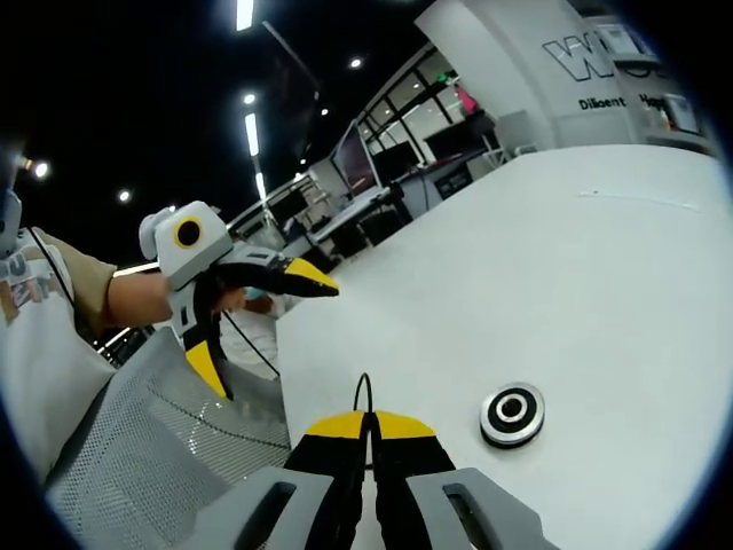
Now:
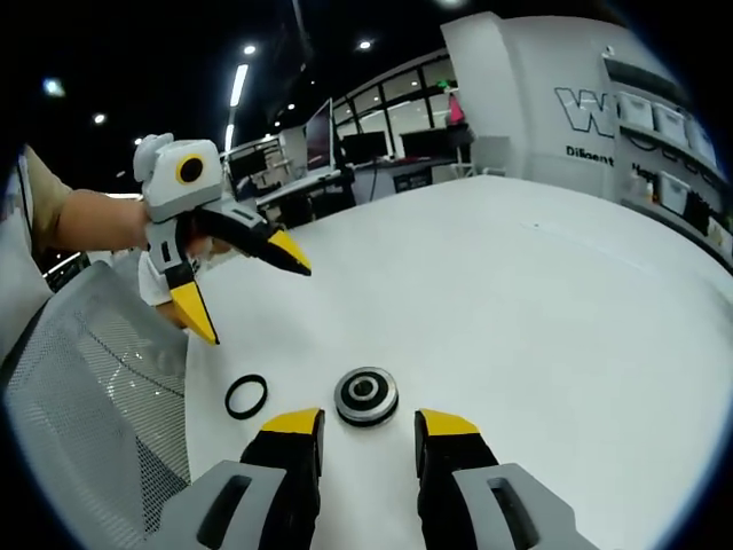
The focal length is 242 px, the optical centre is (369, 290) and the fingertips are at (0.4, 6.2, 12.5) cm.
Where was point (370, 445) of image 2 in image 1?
[519, 467]
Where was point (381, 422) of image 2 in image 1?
[529, 442]
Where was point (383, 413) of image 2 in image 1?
[532, 432]
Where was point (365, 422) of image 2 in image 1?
[514, 444]
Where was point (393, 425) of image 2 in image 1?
[539, 445]
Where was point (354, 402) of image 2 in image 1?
[503, 424]
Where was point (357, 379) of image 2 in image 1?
[505, 398]
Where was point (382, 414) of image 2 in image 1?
[531, 434]
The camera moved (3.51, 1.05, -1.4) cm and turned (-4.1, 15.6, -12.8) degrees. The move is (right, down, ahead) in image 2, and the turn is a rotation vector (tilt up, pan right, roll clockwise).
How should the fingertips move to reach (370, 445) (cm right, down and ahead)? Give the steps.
In image 1: (519, 467)
Lens distortion: too large to triangulate
Depth ≈ 13.1 cm
Right of the camera ≈ 0.1 cm
Down from the camera ≈ 9.8 cm
Offset = (right, down, depth) - fingertips = (0.1, 9.8, 13.1) - (0.4, 6.2, 12.5) = (-0.3, 3.6, 0.6) cm
Is that point where the fingertips would close? no
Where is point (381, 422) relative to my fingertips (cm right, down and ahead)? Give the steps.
In image 1: (529, 442)
Lens distortion: too large to triangulate
Depth ≈ 13.9 cm
Right of the camera ≈ 0.8 cm
Down from the camera ≈ 8.4 cm
Offset = (right, down, depth) - fingertips = (0.8, 8.4, 13.9) - (0.4, 6.2, 12.5) = (0.4, 2.2, 1.4) cm
Is that point where the fingertips would close? no
